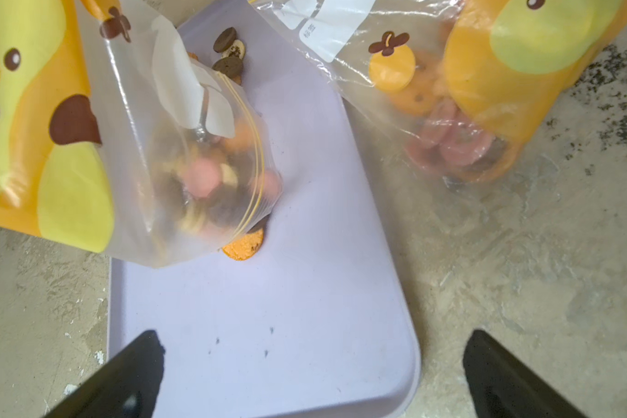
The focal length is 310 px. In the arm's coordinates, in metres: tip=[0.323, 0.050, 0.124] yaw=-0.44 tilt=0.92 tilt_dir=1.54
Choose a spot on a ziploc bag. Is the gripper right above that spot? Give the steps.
Ziploc bag: at (54, 126)
Going straight down, the gripper lands at: (396, 324)
Gap right in the image ≈ -0.077 m
Gap up in the image ≈ 0.065 m
Image right, in the arm's axes = (cos(yaw), sin(yaw)) = (cos(-0.44), sin(-0.44)) = (0.905, -0.426)
Image up, in the arm's axes = (-sin(yaw), cos(yaw)) = (0.426, 0.905)
Move = gap right × image right + gap up × image up = -0.077 × (0.905, -0.426) + 0.065 × (0.426, 0.905) = (-0.042, 0.092) m
Target = tip + move = (0.323, 0.050) + (-0.042, 0.092) = (0.281, 0.142) m
Length of the move = √((-0.042)² + 0.092²) = 0.101 m
Lined up (within 0.02 m)? 0.101 ≥ 0.02, so no
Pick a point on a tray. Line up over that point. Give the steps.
Tray: at (287, 331)
Going straight down, the gripper lands at: (396, 324)
Gap right in the image ≈ -0.077 m
Gap up in the image ≈ -0.008 m
Image right, in the arm's axes = (cos(yaw), sin(yaw)) = (cos(-0.44), sin(-0.44)) = (0.905, -0.426)
Image up, in the arm's axes = (-sin(yaw), cos(yaw)) = (0.426, 0.905)
Move = gap right × image right + gap up × image up = -0.077 × (0.905, -0.426) + (-0.008) × (0.426, 0.905) = (-0.073, 0.026) m
Target = tip + move = (0.323, 0.050) + (-0.073, 0.026) = (0.250, 0.076) m
Length of the move = √((-0.073)² + 0.026²) = 0.077 m
Lined up already (within 0.02 m)? 0.077 ≥ 0.02, so no
